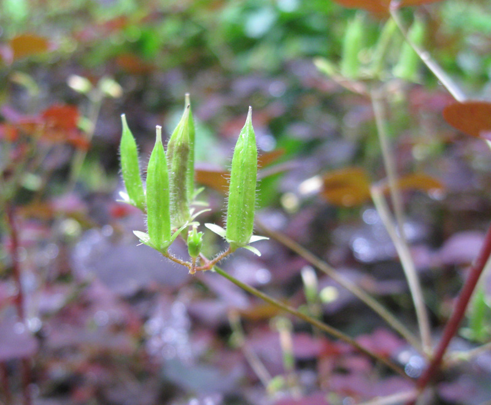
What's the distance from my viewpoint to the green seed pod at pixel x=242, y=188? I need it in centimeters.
5.6 centimeters

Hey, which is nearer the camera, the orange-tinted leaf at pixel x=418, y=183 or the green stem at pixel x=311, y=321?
the green stem

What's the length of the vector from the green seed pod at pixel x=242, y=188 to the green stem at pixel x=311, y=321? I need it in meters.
0.017 meters

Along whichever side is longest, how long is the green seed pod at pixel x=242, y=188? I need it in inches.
0.6 inches

